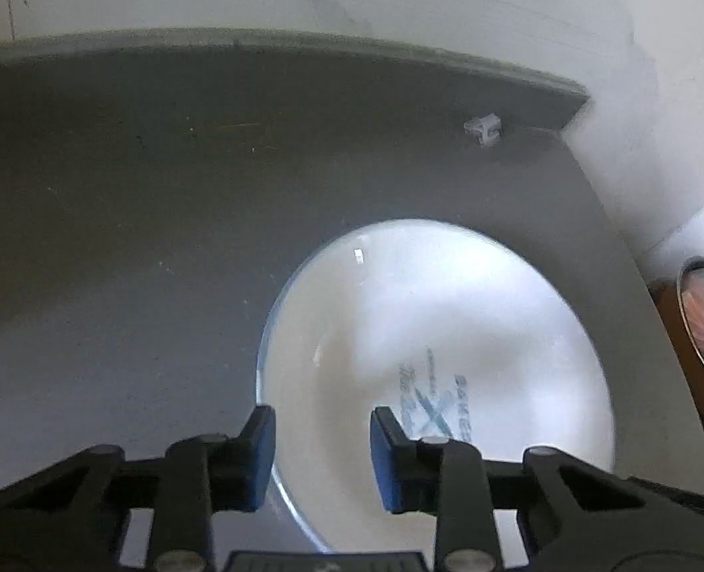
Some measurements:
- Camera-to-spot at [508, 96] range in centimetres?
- 31.9 cm.
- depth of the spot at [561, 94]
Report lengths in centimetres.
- 33.5 cm.
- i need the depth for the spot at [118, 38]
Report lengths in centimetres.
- 20.6 cm.
